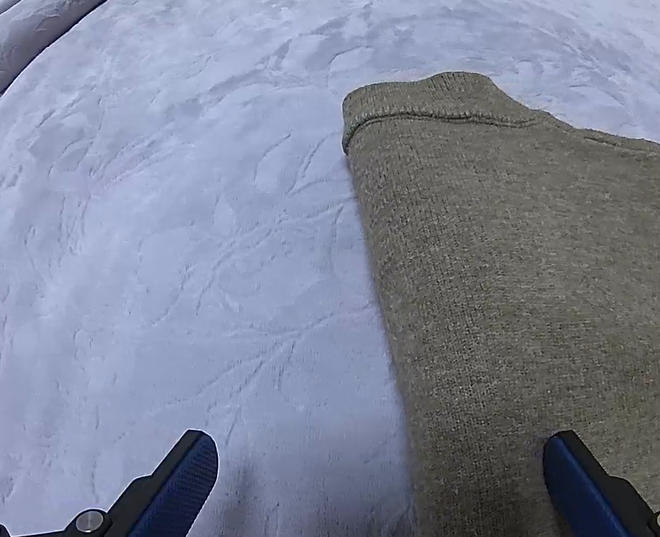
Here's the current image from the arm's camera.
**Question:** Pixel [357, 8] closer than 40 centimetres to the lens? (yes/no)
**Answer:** Yes

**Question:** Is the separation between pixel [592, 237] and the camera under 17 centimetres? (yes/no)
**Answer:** Yes

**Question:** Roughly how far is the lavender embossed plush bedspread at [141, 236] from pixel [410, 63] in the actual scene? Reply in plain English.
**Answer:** I get 17.1 centimetres.

